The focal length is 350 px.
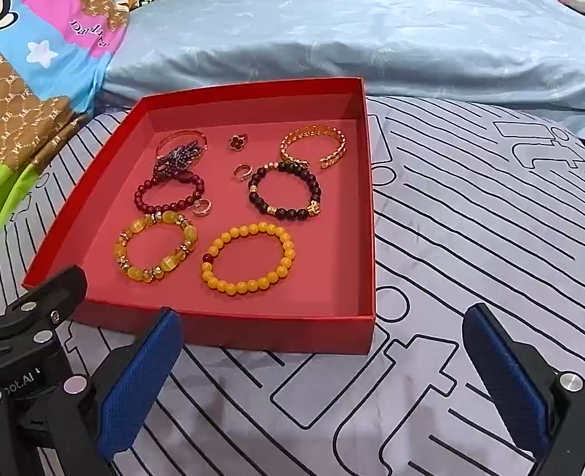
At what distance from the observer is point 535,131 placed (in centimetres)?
29.5

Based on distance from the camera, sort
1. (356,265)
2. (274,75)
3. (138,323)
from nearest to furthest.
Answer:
(138,323) < (356,265) < (274,75)

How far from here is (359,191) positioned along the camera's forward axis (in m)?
0.266

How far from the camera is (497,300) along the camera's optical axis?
0.640 feet

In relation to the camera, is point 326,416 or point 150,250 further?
point 150,250

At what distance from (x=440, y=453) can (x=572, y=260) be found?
0.562 ft

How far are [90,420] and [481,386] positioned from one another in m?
0.191

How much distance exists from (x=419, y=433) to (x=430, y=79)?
41.2 centimetres

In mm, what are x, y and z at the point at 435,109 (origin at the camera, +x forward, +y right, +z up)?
(330, 152, 137)

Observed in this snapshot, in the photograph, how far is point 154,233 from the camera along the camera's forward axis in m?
0.272

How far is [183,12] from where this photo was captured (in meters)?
0.601

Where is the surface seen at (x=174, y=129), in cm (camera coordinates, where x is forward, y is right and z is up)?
(36.3, -13.6, 12.0)

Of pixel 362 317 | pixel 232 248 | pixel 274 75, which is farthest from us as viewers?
pixel 274 75

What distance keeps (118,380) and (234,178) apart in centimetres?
24.7

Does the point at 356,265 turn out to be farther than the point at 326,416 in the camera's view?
Yes

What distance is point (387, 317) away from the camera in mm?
203

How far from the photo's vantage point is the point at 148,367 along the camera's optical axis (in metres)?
0.083

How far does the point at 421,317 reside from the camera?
0.199m

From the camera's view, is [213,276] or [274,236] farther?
[274,236]

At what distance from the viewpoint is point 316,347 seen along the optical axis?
0.185m

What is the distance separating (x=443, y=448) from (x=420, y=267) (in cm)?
11.9

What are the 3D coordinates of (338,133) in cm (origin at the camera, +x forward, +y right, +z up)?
(30.9, 4.2, 9.6)

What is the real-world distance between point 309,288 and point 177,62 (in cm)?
40.4
